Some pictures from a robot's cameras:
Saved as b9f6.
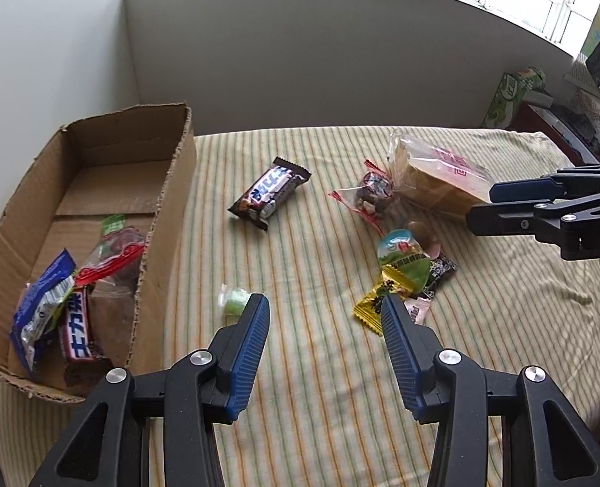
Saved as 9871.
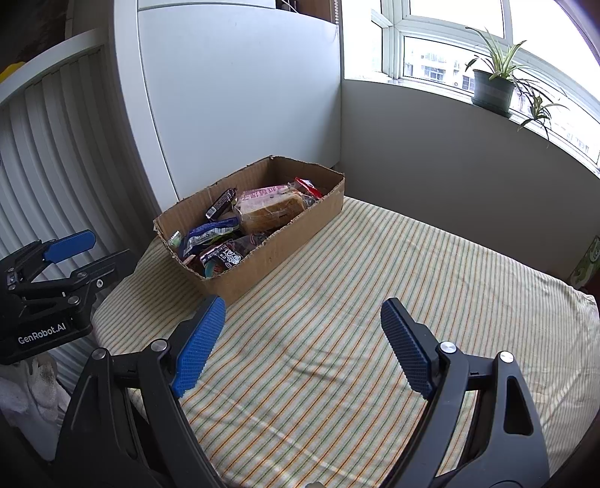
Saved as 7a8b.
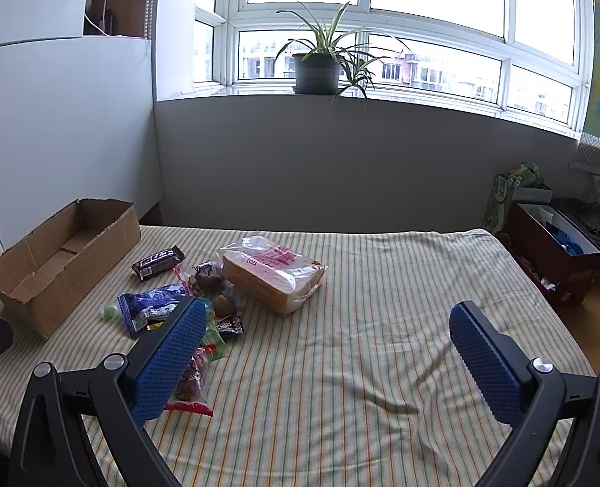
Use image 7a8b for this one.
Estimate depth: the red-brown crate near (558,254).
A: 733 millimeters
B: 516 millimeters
B
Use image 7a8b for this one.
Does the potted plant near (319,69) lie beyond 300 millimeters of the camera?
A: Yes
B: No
A
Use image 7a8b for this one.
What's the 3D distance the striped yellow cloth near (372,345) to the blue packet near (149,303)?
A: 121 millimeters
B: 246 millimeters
B
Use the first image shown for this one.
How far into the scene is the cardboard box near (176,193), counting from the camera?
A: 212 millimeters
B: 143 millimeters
A
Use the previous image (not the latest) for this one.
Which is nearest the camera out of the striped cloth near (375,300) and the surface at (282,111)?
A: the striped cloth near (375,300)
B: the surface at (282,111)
A
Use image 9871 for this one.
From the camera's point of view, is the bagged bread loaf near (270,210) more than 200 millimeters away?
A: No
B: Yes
B
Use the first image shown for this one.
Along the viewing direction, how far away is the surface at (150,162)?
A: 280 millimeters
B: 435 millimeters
A
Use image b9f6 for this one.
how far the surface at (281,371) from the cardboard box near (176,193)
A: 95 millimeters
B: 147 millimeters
B
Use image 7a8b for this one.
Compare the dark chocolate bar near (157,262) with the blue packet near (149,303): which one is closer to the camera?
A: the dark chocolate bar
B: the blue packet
B
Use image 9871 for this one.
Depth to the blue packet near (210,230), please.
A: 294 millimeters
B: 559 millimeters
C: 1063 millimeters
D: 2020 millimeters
A
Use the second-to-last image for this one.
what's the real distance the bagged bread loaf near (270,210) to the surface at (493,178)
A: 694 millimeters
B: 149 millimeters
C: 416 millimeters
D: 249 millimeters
A
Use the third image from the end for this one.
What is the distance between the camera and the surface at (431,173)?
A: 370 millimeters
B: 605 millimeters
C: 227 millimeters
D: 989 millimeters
C
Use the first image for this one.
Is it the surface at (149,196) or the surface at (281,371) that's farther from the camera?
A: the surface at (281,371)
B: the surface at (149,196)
B
